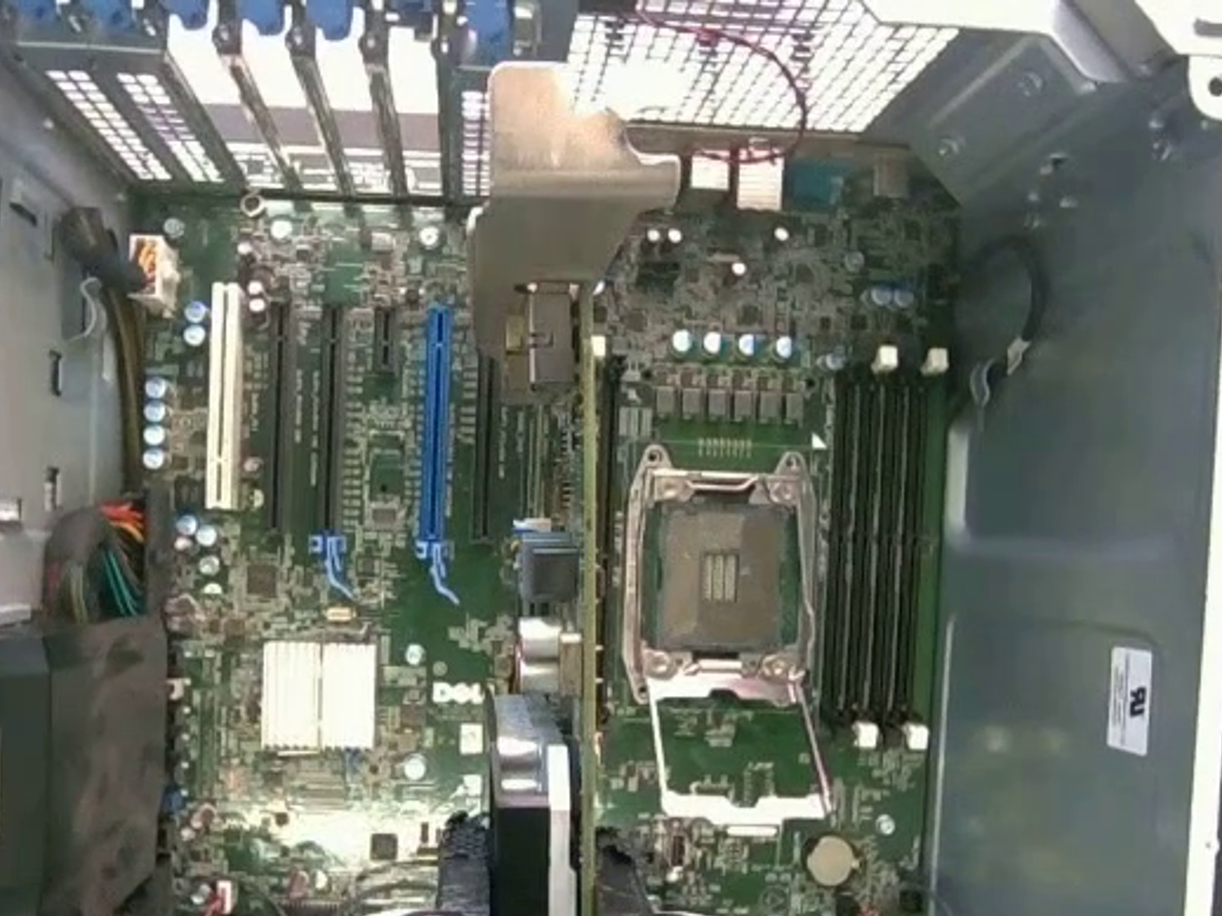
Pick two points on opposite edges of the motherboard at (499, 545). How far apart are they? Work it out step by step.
Real size ≈ 30.3 cm
Edges: (176, 531), (933, 566)
Apparent size = sqrt((933 - 176)^2 + (566 - 531)^2) = 758 px
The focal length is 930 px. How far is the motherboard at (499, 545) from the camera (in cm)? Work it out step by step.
Depth = focal length * real size / apparent size = 930 * 30.3 / 758 = 37.2 cm
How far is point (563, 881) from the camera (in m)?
0.13
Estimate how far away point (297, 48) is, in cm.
25.6
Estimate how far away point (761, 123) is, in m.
0.33
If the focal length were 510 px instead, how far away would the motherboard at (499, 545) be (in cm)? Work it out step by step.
Depth = focal length * real size / apparent size = 510 * 30.3 / 758 = 20.4 cm
